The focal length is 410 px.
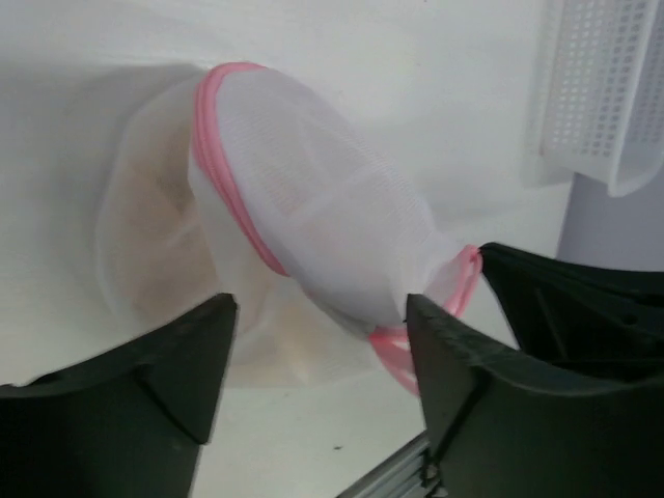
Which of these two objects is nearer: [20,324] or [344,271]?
[344,271]

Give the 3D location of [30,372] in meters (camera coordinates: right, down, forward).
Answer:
(-0.165, 0.064, 0.217)

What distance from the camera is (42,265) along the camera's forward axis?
20.7cm

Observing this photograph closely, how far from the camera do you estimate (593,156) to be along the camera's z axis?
505mm

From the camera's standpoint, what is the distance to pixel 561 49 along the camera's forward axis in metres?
0.517

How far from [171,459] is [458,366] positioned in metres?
0.067

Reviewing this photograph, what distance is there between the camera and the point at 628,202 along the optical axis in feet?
2.214

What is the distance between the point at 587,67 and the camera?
49.2 centimetres

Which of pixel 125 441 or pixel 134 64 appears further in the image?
pixel 134 64

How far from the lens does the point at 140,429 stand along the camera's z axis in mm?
77

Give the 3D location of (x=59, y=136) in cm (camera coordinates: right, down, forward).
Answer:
(-13.5, -5.8, 19.7)

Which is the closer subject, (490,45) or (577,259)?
(490,45)

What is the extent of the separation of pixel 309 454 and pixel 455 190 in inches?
12.55

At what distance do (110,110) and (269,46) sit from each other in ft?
0.350

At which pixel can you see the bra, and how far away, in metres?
(155, 228), 0.241 metres

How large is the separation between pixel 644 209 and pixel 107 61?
775 mm

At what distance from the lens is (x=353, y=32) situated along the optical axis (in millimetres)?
299

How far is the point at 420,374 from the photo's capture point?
0.396ft
